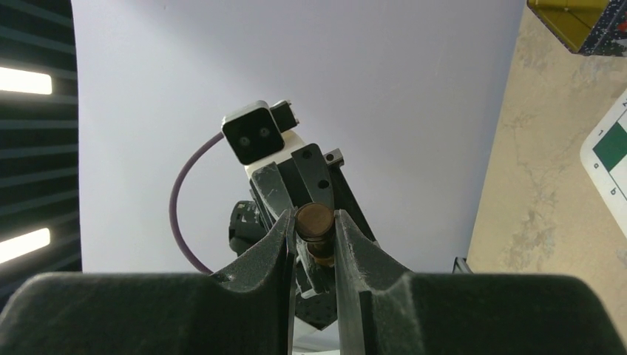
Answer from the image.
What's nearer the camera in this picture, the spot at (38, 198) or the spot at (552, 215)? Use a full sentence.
Of the spot at (552, 215) and the spot at (38, 198), the one nearer the lens is the spot at (552, 215).
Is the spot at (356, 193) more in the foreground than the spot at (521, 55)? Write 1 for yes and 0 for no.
0
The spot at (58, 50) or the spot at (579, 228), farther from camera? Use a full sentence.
Comparing the spot at (58, 50) with the spot at (579, 228), the object at greater depth is the spot at (58, 50).
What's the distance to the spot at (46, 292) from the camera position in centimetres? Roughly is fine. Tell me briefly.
The spot at (46, 292) is at a depth of 3 cm.
